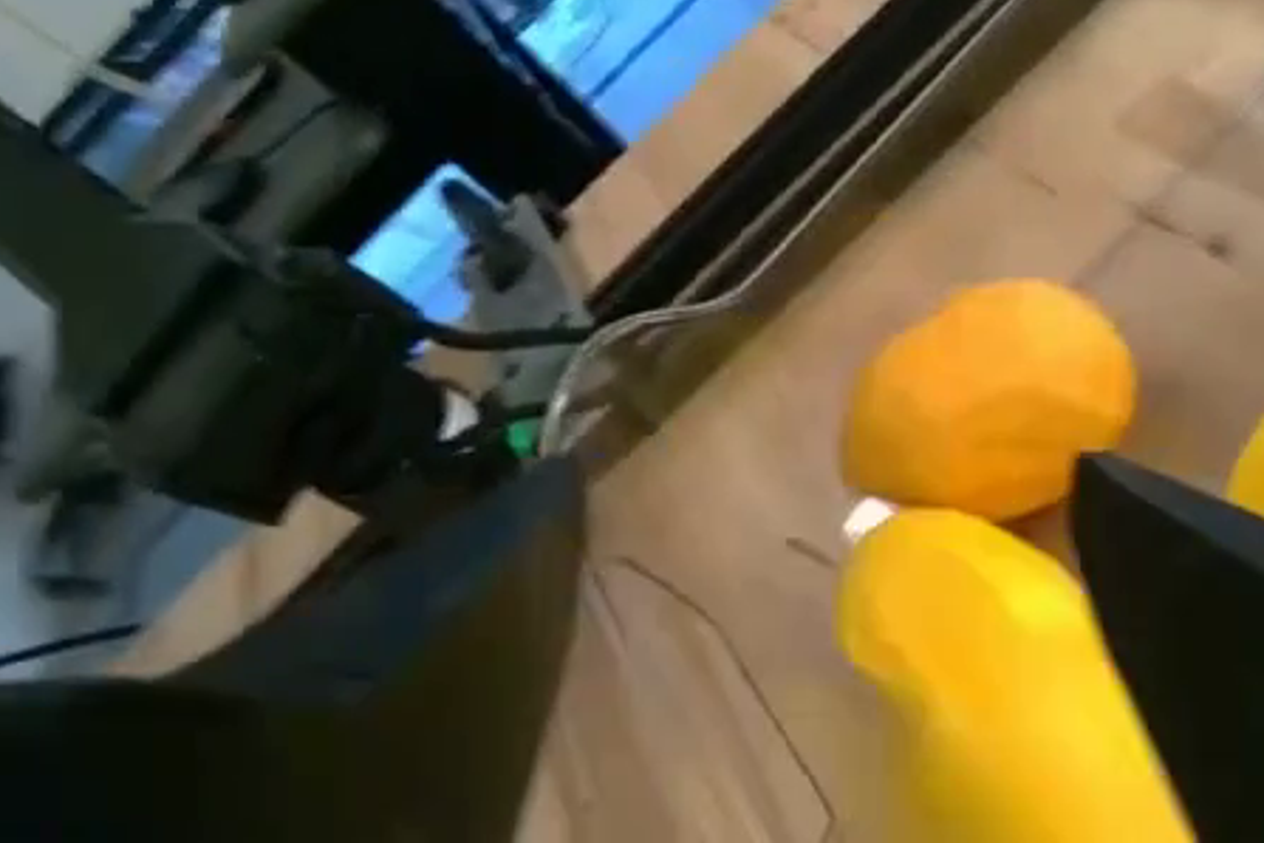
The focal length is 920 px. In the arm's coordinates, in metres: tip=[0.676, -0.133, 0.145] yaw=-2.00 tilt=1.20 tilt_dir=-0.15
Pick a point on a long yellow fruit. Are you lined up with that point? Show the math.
Long yellow fruit: pixel (996, 671)
Spot straight below the gripper: (1111, 721)
Offset right in the image ~ -0.018 m
Offset up in the image ~ 0.013 m
Image right, in the arm's axes = (cos(yaw), sin(yaw)) = (cos(-2.00), sin(-2.00)) = (-0.416, -0.909)
Image up, in the arm's axes = (-sin(yaw), cos(yaw)) = (0.909, -0.416)
Move = offset right * image right + offset up * image up = -0.018 * (-0.416, -0.909) + 0.013 * (0.909, -0.416) = (0.019, 0.011) m
Goal = tip + move = (0.676, -0.133) + (0.019, 0.011) = (0.695, -0.122) m
Length of the move = sqrt(0.019**2 + 0.011**2) = 0.022 m
Lined up (within 0.02 m)? 0.022 >= 0.02, so no
